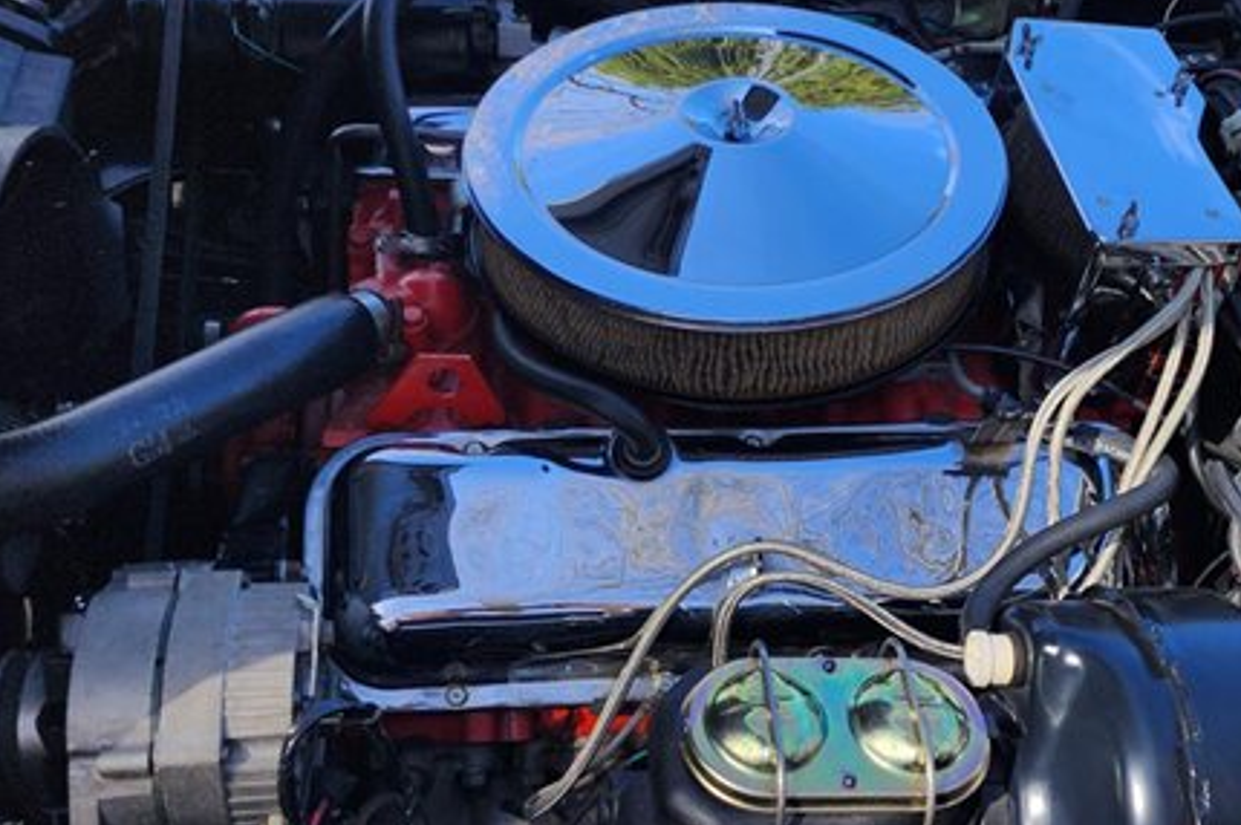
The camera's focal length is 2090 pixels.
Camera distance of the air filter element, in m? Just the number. 1.30
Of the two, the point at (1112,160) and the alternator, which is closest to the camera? alternator
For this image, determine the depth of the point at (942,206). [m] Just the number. 1.32
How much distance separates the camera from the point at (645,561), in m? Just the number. 1.22
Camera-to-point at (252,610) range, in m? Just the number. 1.14
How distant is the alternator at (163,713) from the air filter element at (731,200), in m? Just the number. 0.46
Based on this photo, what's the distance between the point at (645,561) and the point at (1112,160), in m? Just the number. 0.41
